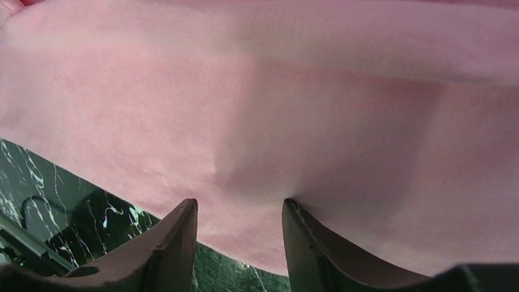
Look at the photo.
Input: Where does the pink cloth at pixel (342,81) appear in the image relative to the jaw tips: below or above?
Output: Above
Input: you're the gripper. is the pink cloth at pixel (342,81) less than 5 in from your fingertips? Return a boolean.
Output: True
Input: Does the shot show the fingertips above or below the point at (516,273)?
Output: Above
